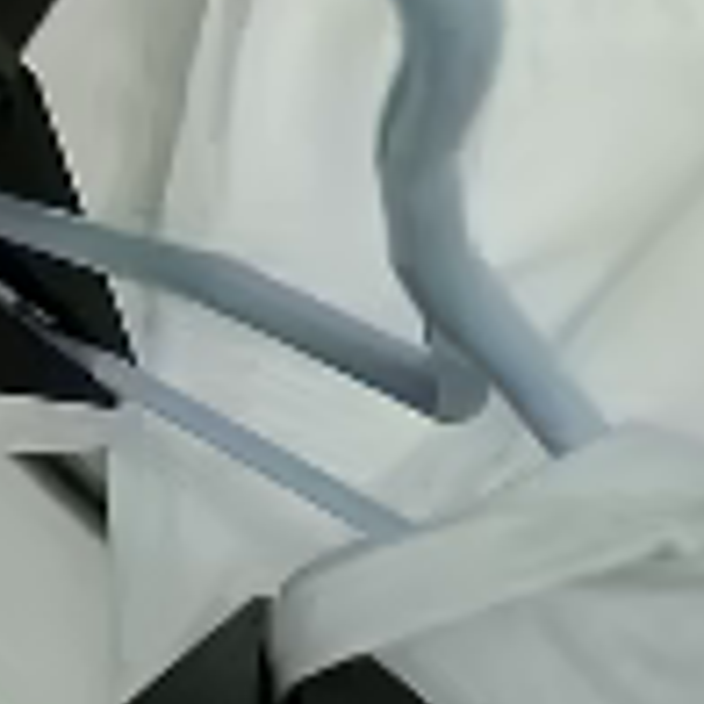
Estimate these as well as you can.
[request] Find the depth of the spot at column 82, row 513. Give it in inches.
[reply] ~18.5 in.
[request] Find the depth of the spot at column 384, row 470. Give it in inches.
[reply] ~14.4 in.
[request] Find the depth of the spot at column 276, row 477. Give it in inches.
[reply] ~14.4 in.
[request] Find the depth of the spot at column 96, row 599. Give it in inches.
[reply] ~18.4 in.
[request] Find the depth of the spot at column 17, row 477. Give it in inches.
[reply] ~18.7 in.
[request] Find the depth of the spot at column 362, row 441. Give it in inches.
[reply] ~14.4 in.
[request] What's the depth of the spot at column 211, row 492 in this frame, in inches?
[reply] ~14.6 in.
